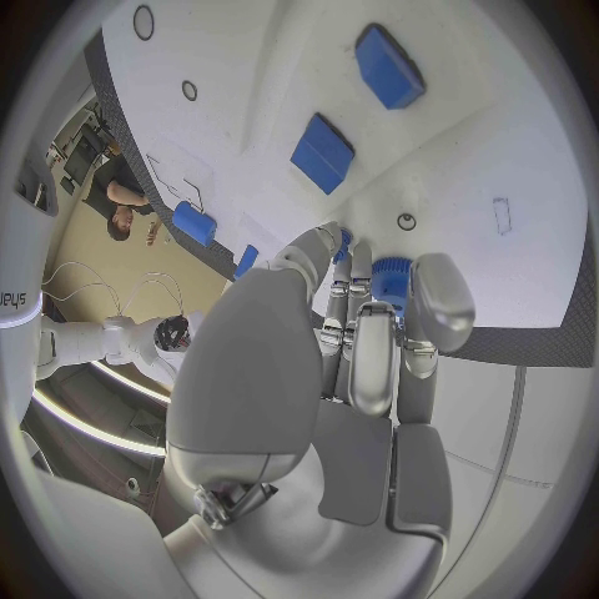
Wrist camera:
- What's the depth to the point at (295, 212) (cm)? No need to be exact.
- Around 12 cm.
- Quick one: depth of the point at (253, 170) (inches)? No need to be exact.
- Depth: 4 in.
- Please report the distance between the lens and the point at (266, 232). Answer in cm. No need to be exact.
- 16 cm, roughly.
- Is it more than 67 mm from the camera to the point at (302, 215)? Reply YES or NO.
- YES
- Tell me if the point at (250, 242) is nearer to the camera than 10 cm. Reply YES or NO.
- NO
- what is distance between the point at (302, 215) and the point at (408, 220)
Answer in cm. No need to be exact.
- roughly 7 cm
